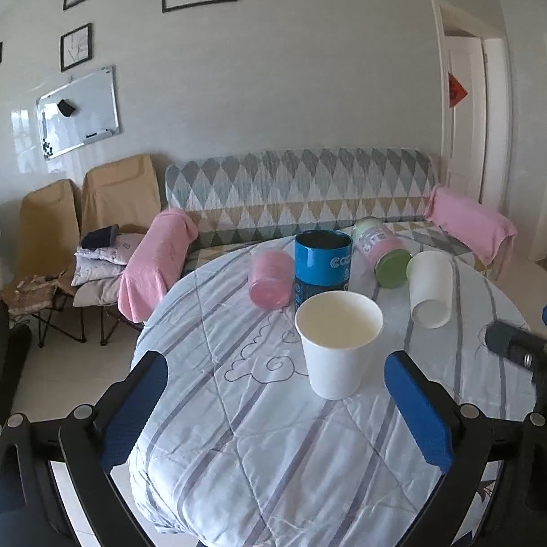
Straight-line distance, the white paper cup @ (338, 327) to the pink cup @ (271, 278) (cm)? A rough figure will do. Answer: 14
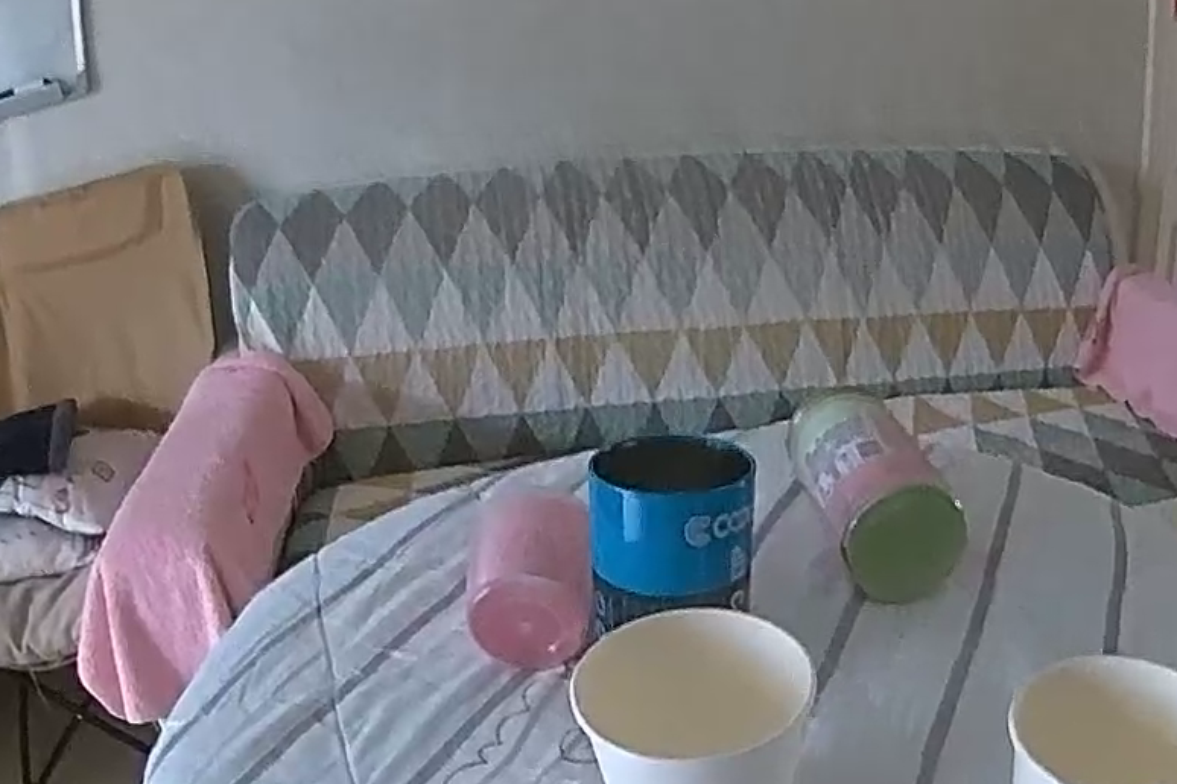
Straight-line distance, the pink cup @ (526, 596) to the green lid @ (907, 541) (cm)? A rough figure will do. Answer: 18
